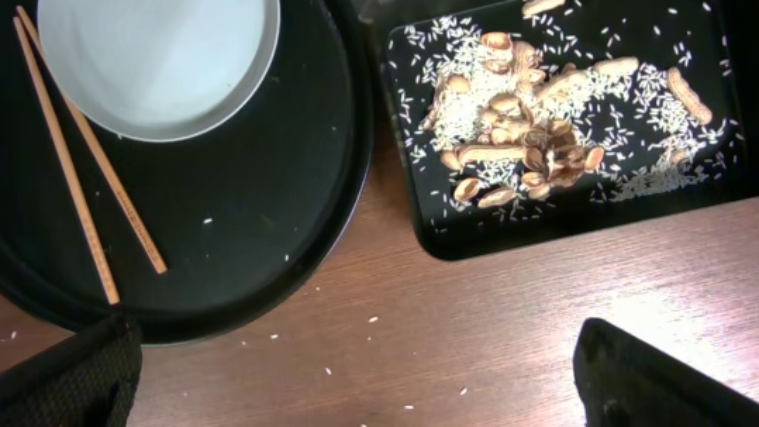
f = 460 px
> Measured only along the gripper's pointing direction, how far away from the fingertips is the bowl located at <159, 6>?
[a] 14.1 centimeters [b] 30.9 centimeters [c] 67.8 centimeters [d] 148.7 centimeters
b
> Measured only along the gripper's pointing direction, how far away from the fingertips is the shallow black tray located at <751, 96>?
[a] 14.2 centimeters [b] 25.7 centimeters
b
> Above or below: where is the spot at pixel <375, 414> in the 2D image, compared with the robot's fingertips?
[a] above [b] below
b
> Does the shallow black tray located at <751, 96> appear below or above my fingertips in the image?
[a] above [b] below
a
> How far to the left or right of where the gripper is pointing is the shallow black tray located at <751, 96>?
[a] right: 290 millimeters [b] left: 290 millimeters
a
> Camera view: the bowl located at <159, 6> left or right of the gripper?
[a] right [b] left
b
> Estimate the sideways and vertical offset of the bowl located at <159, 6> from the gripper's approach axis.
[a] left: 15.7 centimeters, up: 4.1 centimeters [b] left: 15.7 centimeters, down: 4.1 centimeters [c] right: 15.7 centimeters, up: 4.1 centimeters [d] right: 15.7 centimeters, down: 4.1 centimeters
a
